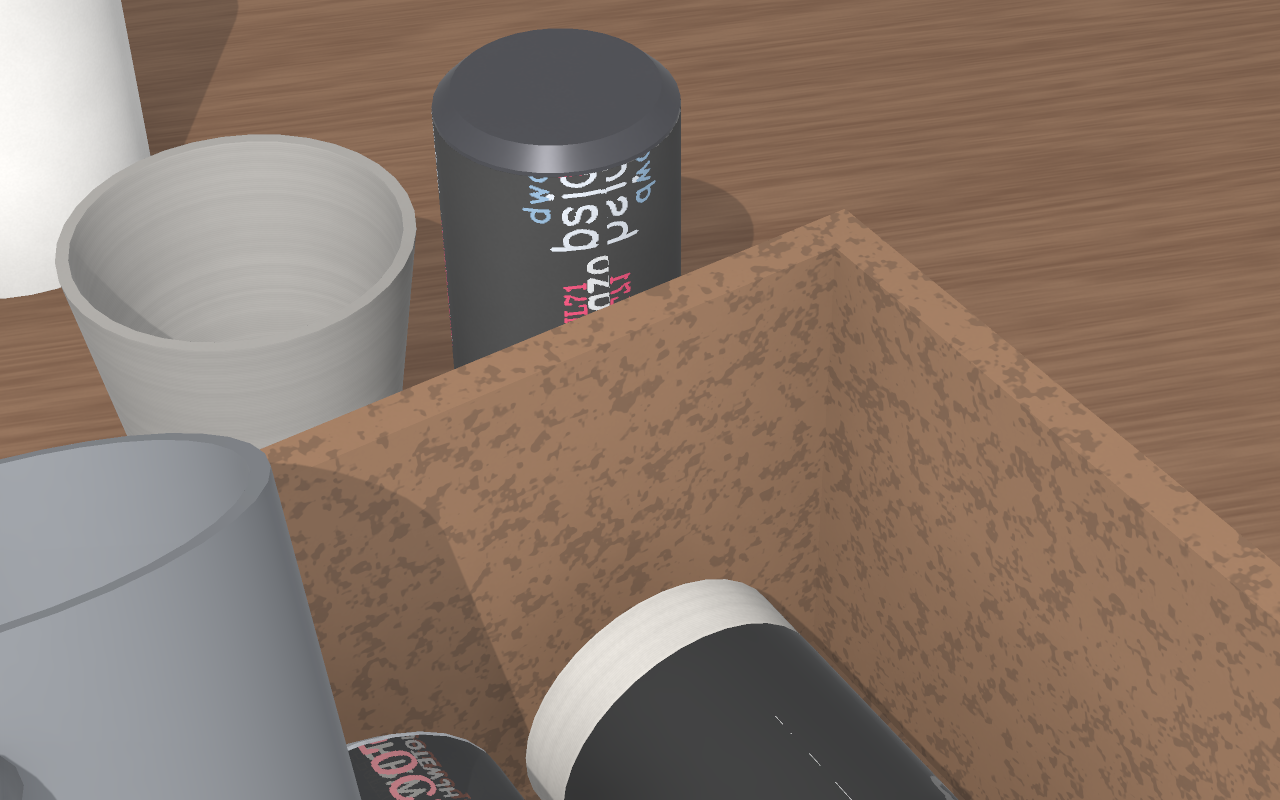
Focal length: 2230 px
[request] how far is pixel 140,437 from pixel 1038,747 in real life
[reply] 20.2 cm
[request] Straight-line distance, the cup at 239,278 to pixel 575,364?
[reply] 16.5 cm
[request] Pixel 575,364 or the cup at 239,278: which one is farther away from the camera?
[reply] the cup at 239,278
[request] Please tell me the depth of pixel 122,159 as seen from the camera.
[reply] 63.7 cm
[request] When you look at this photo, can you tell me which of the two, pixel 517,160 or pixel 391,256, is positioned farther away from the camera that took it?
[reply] pixel 391,256
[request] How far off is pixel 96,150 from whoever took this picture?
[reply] 62.4 cm
